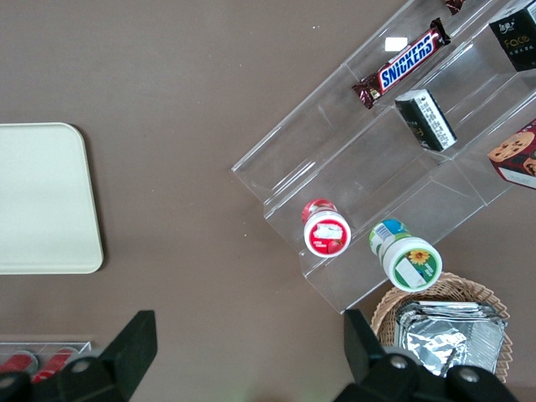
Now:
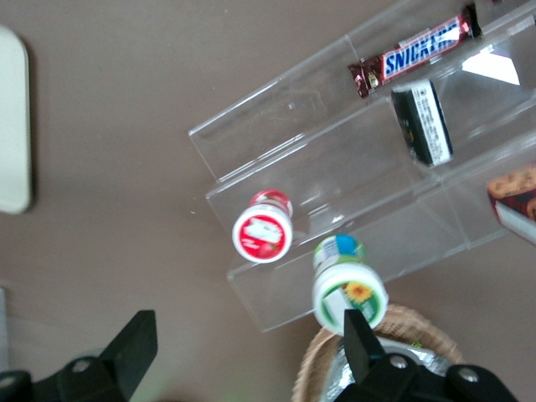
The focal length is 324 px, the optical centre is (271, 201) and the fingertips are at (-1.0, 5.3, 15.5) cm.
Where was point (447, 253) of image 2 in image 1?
[471, 213]
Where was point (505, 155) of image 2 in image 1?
[496, 128]
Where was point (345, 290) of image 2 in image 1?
[409, 256]
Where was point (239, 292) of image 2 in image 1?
[316, 286]
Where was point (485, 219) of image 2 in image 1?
[493, 180]
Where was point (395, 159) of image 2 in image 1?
[410, 151]
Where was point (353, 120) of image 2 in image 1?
[370, 129]
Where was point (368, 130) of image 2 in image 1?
[382, 134]
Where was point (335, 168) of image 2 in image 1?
[363, 170]
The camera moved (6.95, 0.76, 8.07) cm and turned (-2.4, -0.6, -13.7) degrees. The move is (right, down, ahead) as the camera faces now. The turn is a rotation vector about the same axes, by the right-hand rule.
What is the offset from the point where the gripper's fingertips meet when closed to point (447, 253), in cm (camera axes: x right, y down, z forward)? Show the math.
Same point in image 1: (471, 213)
Lens distortion: small
Without the rotation = (471, 213) rotated by (2.4, 0.6, 13.7) degrees = (468, 247)
Disparity in x = 468 - 447 = 21 px
Pixels from centre = 468 - 271 = 197 px
Depth = (focal length · move right - pixels from centre · move ahead) / disparity = (324 · 6.95 - 197 · 8.07) / 21 = (2251.8 - 1589.79) / 21 = 662.01 / 21 = 31.5 cm
Right of the camera ≈ 17.3 cm
Down from the camera ≈ 5.1 cm
Offset = (right, down, depth) - fingertips = (17.3, 5.1, 31.5) - (-1.0, 5.3, 15.5) = (18.3, -0.2, 16.0) cm
Would the fingertips close on that exact spot? no
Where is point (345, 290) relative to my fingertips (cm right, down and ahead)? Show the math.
Same point in image 1: (409, 256)
Lens distortion: small
Without the rotation = (409, 256) rotated by (2.4, 0.6, 13.7) degrees = (397, 274)
Disparity in x = 397 - 345 = 52 px
Pixels from centre = 397 - 271 = 126 px
Depth = (focal length · move right - pixels from centre · move ahead) / disparity = (324 · 6.95 - 126 · 8.07) / 52 = (2251.8 - 1016.82) / 52 = 1234.98 / 52 = 23.7 cm
Right of the camera = (x - centre x) · depth / focal length = (345 - 271) · 23.7 / 324 = 5.4 cm
Down from the camera = (y - centre y) · depth / focal length = (290 - 201) · 23.7 / 324 = 6.5 cm
Offset = (right, down, depth) - fingertips = (5.4, 6.5, 23.7) - (-1.0, 5.3, 15.5) = (6.4, 1.2, 8.2) cm
Would the fingertips close on that exact spot? no
